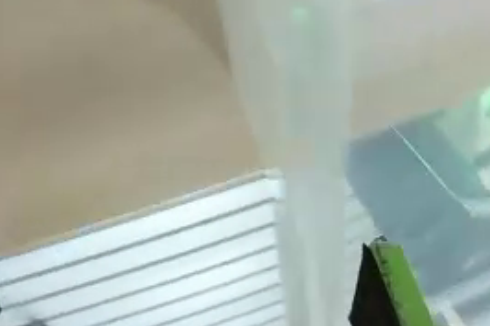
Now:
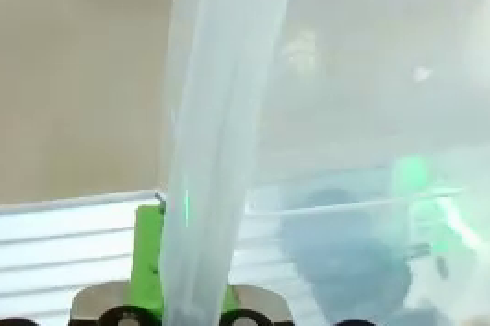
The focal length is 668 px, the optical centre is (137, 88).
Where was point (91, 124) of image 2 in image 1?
[49, 140]
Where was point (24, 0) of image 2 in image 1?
out of view
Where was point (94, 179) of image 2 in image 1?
[74, 205]
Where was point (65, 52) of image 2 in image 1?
out of view
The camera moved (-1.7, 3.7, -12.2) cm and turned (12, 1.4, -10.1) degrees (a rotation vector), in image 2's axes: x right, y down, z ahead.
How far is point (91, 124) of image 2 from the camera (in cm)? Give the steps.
In image 1: (49, 140)
Lens distortion: small
Without the rotation = (49, 140) rotated by (-12, -1.4, 10.1) degrees = (8, 266)
Parallax in y = 266 − 124 = 142 px
Pixels from centre = 266 − 88 = 178 px
Depth = (focal length × move down − pixels from centre × move ahead) / parallax = (668 × 3.7 − 178 × (-12.2)) / 142 = (2471.6 − (-2171.6)) / 142 = 4643.2 / 142 = 32.7 cm
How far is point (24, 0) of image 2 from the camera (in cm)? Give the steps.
In image 1: out of view, so can't triangulate
Depth ≈ 28.9 cm
